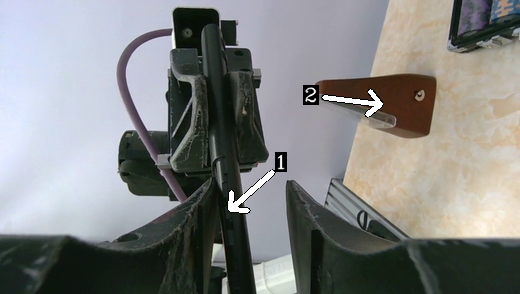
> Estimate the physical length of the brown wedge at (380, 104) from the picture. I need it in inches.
6.8
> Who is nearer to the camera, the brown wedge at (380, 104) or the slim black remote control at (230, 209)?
slim black remote control
